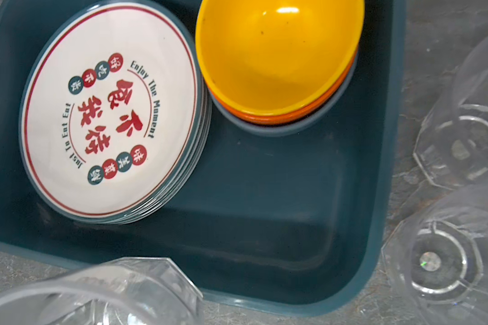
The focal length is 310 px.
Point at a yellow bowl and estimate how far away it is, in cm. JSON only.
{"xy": [280, 17], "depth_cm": 23.2}
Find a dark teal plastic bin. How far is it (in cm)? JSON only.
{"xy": [271, 224], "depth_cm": 26.9}
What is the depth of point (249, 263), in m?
0.269
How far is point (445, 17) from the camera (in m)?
0.247
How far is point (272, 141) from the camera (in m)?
0.275
